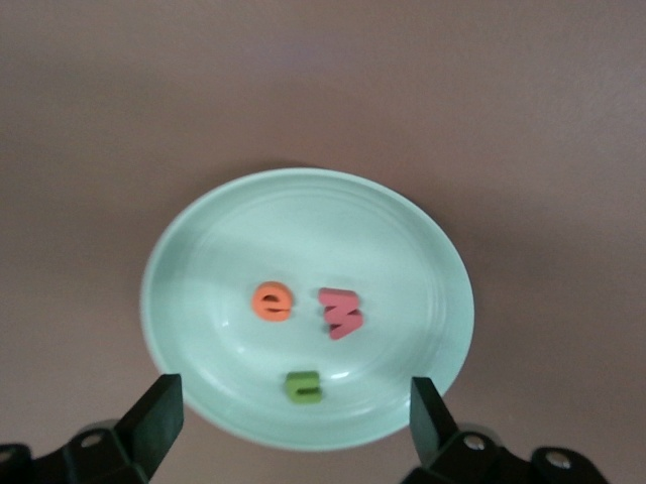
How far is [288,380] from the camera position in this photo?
27.2 centimetres

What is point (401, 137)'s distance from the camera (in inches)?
8.57

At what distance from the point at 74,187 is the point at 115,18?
0.329 ft

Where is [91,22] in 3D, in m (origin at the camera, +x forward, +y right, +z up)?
(0.202, -0.122, 0.116)

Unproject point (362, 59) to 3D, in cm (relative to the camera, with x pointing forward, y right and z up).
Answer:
(20.4, 2.0, 9.6)

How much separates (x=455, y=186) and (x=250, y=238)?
0.125 metres

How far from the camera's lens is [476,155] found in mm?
219

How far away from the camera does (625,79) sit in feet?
0.661

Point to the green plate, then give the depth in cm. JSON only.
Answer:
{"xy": [203, 243], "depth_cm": 23.6}

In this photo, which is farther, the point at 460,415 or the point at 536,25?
the point at 460,415

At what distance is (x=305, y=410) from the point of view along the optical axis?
284 millimetres

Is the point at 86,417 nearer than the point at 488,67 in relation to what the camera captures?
No

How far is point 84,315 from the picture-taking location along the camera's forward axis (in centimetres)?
27.1

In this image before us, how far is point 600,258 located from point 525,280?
0.150ft

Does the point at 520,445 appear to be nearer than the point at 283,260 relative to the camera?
No

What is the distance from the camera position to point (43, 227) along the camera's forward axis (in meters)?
0.248

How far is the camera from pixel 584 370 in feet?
0.887

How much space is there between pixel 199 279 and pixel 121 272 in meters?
0.056
